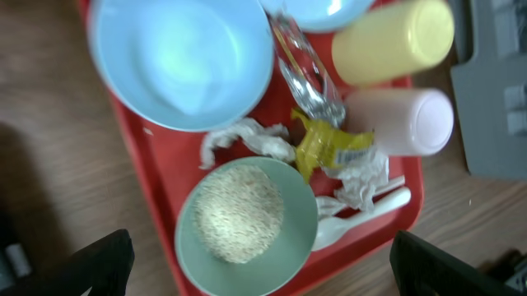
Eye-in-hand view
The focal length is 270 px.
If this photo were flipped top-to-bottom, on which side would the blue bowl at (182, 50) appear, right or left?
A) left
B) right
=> A) left
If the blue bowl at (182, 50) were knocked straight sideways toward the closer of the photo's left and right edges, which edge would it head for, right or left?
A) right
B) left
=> B) left
